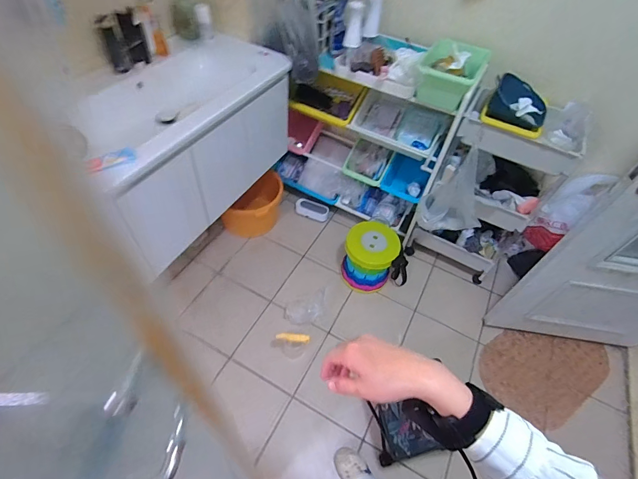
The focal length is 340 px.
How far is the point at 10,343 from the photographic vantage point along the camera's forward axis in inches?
50.09

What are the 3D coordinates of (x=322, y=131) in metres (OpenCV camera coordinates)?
(0.018, -0.583, 1.852)

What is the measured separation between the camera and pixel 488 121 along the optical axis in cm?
126.1

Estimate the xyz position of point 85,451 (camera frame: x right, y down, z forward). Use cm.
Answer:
(-74.9, 68.0, 110.0)

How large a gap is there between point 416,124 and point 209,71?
0.889 meters

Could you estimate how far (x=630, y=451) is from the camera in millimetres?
1321

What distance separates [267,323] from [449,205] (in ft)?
3.088

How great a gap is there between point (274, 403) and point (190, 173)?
0.920 meters

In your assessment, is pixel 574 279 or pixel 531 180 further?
pixel 531 180

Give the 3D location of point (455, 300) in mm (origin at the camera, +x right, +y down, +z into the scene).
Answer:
(663, 298, 1670)

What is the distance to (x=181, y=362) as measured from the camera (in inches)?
53.12

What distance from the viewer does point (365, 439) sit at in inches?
50.85

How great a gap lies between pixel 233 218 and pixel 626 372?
193.2 cm

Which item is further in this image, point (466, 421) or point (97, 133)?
point (97, 133)

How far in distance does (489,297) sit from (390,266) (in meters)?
0.598

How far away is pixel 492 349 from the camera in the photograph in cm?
154.0

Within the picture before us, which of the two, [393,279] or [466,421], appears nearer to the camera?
[466,421]

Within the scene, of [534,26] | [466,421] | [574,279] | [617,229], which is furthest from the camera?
[534,26]

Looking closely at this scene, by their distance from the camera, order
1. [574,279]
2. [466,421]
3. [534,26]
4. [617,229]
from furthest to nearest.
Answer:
[534,26] > [574,279] > [617,229] > [466,421]

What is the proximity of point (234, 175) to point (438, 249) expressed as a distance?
42.04 inches

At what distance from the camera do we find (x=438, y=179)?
4.812 feet

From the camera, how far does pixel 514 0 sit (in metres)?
1.289

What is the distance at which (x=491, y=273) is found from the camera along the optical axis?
1783mm
